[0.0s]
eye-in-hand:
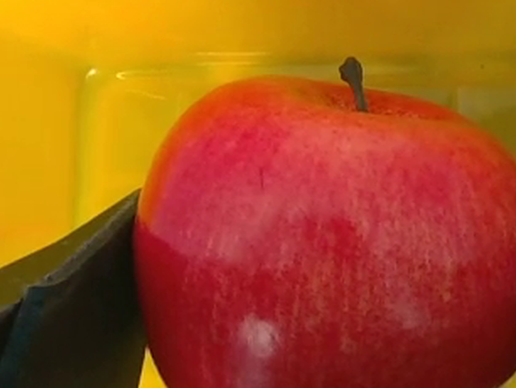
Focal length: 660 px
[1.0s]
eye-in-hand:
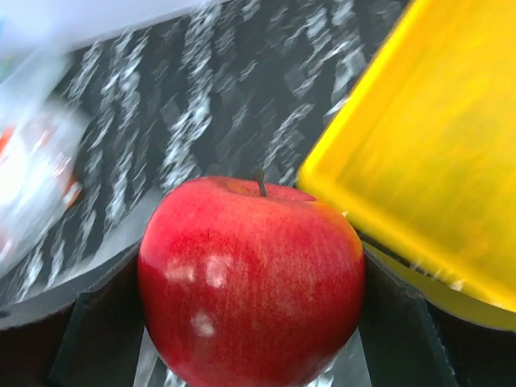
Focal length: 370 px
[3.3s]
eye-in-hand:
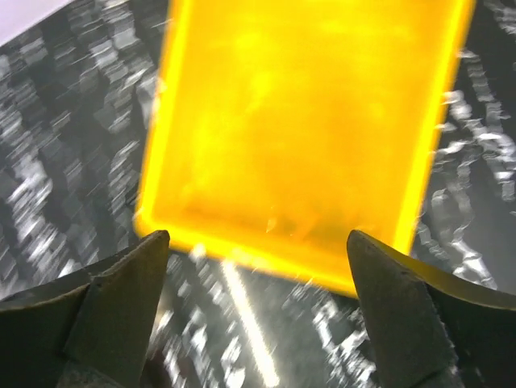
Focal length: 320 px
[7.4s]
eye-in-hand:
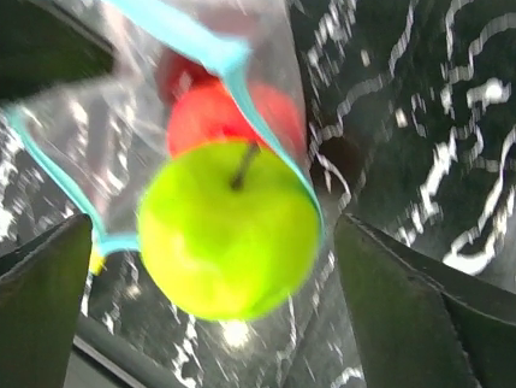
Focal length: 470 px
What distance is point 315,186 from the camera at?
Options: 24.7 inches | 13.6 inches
13.6 inches
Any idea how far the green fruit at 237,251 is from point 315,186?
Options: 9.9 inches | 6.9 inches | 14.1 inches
6.9 inches
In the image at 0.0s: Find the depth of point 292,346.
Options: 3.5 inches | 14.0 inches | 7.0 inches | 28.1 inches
3.5 inches
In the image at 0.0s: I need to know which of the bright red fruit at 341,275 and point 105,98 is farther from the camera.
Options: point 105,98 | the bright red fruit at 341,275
point 105,98
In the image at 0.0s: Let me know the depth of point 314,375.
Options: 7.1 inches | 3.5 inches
3.5 inches
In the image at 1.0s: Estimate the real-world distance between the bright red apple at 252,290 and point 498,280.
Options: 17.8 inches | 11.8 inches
11.8 inches
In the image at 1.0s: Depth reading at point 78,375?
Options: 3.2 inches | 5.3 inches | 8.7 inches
3.2 inches
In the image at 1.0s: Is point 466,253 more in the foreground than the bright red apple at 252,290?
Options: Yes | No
No
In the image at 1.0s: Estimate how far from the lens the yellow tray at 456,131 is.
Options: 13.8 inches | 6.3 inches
13.8 inches
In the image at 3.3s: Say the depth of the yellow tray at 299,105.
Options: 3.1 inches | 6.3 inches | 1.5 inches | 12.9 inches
12.9 inches
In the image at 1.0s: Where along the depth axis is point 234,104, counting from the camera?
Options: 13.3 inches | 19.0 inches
19.0 inches
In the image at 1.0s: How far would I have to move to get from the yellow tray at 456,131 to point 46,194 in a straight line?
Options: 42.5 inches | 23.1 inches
23.1 inches
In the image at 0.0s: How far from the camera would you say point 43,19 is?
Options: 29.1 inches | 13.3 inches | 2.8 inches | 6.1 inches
6.1 inches
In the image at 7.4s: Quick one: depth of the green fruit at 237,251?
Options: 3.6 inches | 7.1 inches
7.1 inches
